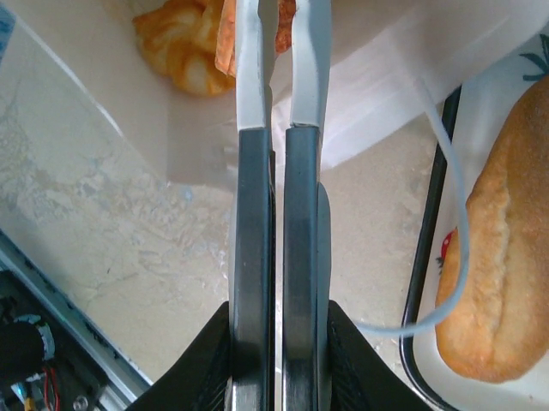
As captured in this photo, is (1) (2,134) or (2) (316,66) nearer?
(2) (316,66)

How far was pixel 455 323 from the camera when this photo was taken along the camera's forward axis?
0.198m

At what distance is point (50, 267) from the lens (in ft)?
1.253

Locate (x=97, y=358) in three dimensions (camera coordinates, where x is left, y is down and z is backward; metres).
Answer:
(0.189, 0.166, -0.355)

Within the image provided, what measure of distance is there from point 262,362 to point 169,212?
0.908 ft

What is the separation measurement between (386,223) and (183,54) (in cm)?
19.0

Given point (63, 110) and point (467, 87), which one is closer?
point (467, 87)

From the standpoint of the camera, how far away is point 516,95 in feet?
0.718

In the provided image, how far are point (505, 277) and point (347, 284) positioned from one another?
0.358 feet

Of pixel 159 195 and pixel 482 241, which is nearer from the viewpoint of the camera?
pixel 482 241

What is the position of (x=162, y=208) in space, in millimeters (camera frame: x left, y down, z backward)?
(109, 5, -327)

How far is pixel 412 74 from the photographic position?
239 millimetres

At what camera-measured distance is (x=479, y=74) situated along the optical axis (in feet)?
0.743

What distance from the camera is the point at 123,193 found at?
0.344 m

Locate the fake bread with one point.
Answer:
(184, 51)

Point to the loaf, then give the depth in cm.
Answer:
(497, 240), 18.5 cm

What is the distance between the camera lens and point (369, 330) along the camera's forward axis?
0.827ft

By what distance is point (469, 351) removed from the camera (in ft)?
0.646

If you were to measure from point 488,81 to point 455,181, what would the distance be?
7.0cm
